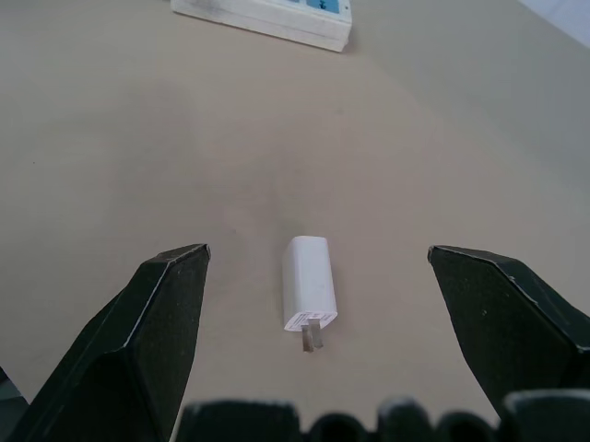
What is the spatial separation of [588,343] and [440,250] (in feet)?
0.143

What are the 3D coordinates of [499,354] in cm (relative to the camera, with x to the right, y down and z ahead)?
(4.2, 2.7, 7.2)

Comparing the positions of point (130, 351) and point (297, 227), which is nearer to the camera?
point (130, 351)

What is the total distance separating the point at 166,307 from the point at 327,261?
0.462 feet

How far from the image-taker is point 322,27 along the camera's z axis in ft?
1.121

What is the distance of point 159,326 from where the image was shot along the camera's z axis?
67 millimetres

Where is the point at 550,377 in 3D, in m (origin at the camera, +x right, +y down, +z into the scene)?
(0.044, 0.026, 0.060)

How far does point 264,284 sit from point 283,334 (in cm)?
3.2

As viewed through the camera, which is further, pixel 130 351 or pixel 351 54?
pixel 351 54

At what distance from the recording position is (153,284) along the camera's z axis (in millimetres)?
68

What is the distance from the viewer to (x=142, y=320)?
0.203 ft

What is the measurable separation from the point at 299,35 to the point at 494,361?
0.344 meters

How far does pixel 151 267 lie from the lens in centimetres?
7.3

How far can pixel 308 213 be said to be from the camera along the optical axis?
0.253 metres

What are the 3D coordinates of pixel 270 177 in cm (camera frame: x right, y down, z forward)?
(-1.4, -3.1, 26.2)

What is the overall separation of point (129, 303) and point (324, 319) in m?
0.142

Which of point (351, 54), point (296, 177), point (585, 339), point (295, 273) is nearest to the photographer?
point (585, 339)

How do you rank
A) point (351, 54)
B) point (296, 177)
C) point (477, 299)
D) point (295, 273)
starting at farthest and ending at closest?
point (351, 54) > point (296, 177) > point (295, 273) > point (477, 299)

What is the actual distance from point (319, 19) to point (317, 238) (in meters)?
0.236

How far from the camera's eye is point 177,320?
76 millimetres

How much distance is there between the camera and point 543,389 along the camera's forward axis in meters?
0.061

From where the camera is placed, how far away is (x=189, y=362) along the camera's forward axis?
8.3 centimetres

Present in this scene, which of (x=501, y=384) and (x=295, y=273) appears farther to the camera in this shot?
(x=295, y=273)
